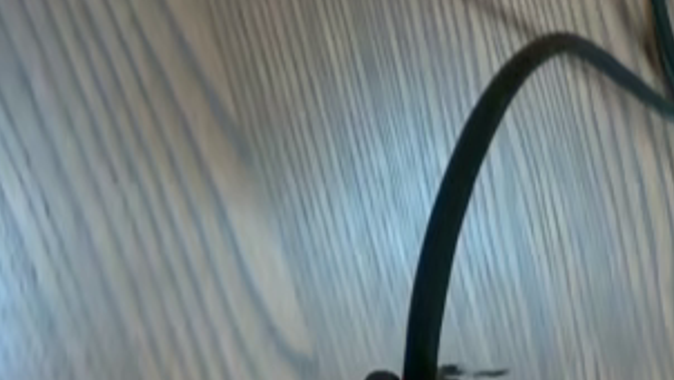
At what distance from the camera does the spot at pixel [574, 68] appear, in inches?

10.5 inches

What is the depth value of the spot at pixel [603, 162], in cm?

27.4 centimetres

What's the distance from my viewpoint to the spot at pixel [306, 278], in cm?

27.2 centimetres

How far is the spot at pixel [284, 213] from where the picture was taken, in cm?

26.6 centimetres

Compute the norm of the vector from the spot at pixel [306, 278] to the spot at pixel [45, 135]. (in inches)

4.0 inches

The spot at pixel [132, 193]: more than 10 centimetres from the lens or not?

yes

